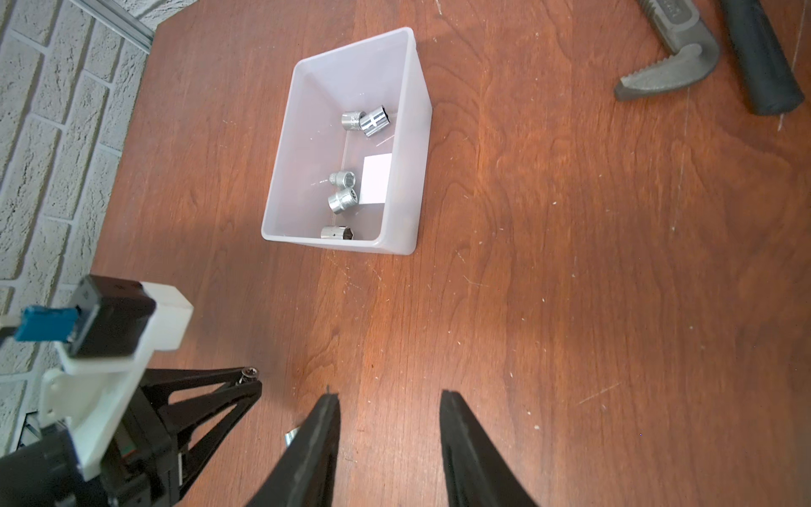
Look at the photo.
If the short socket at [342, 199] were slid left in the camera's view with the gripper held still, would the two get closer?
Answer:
No
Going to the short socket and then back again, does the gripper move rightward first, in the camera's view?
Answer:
No
